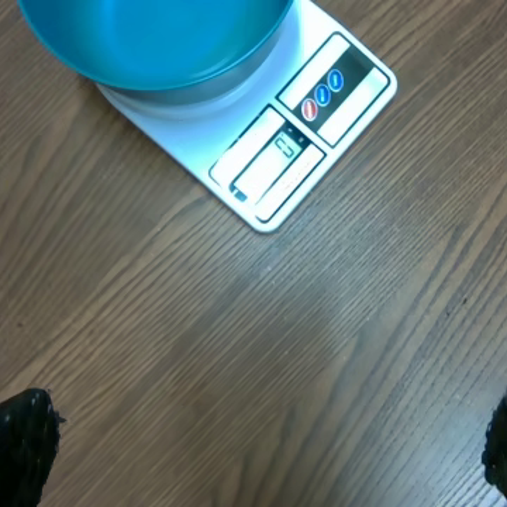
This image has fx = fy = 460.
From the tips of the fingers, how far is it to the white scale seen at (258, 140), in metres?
0.256 m
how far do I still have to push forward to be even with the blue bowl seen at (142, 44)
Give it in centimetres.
27.7 cm
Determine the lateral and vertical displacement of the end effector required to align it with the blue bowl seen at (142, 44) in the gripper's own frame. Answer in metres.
left 0.095 m / up 0.064 m
